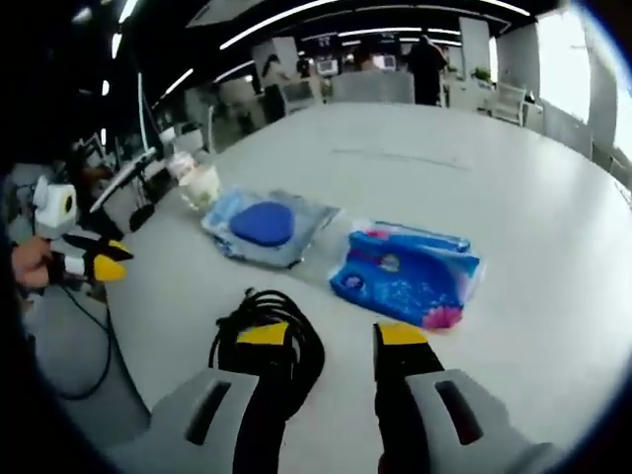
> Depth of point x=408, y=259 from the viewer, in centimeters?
18.6 cm.
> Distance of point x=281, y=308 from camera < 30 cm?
Yes.
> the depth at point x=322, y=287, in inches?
8.0 in.
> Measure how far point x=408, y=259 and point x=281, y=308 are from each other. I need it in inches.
4.9 in.
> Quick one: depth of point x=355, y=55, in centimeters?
180.5 cm.
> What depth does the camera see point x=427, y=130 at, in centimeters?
47.0 cm.
